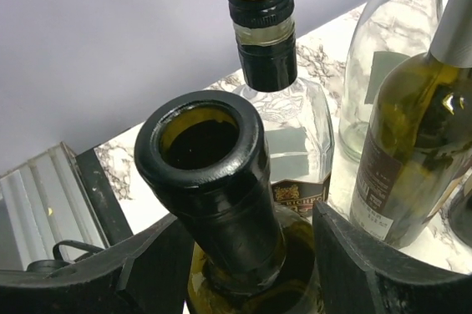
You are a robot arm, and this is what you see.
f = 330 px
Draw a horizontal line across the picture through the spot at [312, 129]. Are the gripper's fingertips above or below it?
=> below
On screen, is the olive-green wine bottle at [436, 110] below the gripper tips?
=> no
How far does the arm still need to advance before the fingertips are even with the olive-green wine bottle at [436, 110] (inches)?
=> 2.4 inches
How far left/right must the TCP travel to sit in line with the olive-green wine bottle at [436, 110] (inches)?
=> 4.0 inches right
